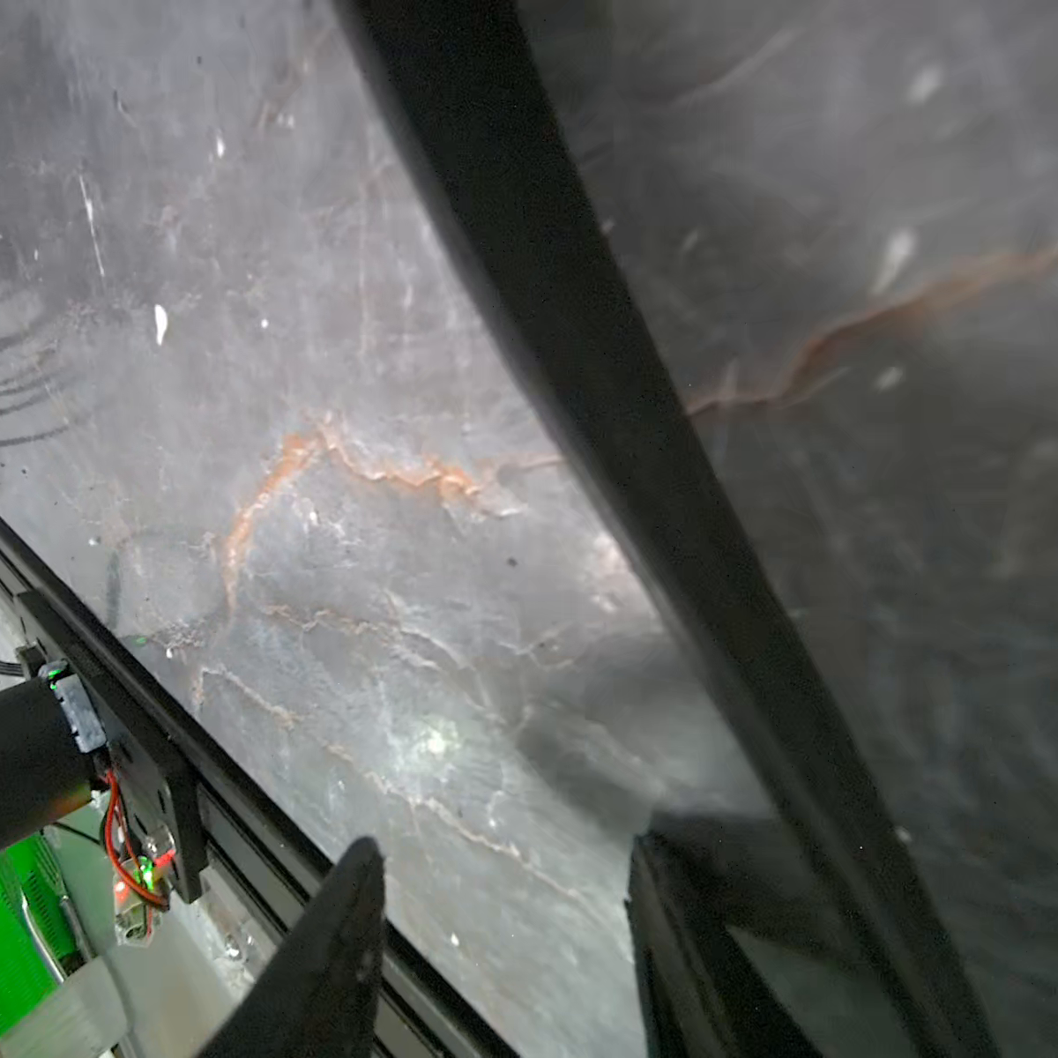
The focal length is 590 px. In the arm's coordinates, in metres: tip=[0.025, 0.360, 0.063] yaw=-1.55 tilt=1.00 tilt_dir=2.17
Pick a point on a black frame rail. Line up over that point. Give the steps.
Black frame rail: pixel (85, 632)
Going straight down, the gripper lands at: (565, 821)
Offset right in the image ≈ -0.191 m
Offset up in the image ≈ -0.125 m (measured in the arm's xy plane; from this camera angle, the point appears above the landing spot)
Image right, in the arm's axes = (cos(yaw), sin(yaw)) = (cos(-1.55), sin(-1.55)) = (0.021, -1.000)
Image up, in the arm's axes = (-sin(yaw), cos(yaw)) = (1.000, 0.021)
Move = offset right × image right + offset up × image up = -0.191 × (0.021, -1.000) + (-0.125) × (1.000, 0.021) = (-0.129, 0.188) m
Goal = tip + move = (0.025, 0.360) + (-0.129, 0.188) = (-0.104, 0.548) m
Distance to move = √((-0.129)² + 0.188²) = 0.228 m
Lined up before moving (within 0.02 m)? 0.228 ≥ 0.02, so no
